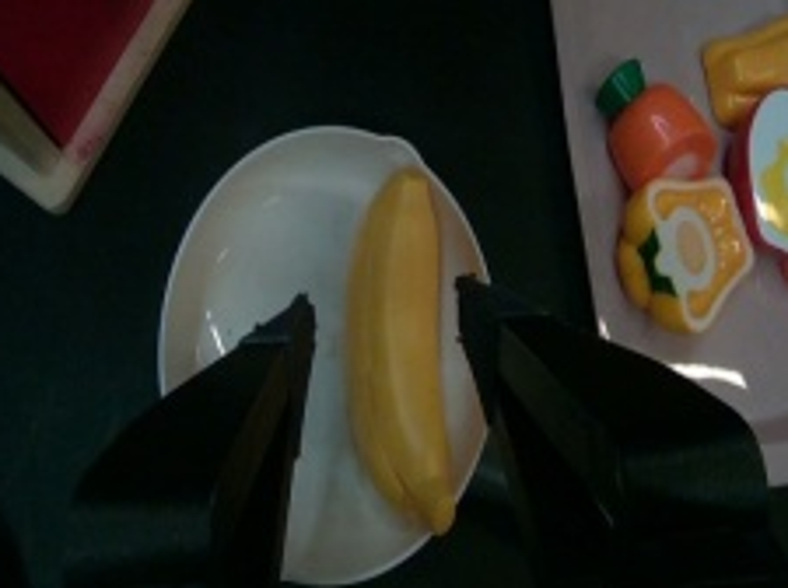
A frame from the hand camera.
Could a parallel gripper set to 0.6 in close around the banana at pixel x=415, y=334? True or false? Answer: False.
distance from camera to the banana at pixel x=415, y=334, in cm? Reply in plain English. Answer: Measured from the camera, the banana at pixel x=415, y=334 is 19.8 cm away.
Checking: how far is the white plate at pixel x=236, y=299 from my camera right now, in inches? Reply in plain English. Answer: The white plate at pixel x=236, y=299 sits 8.4 in from the camera.
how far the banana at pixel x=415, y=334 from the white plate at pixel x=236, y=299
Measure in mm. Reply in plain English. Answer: Between the banana at pixel x=415, y=334 and the white plate at pixel x=236, y=299, the distance is 71 mm.
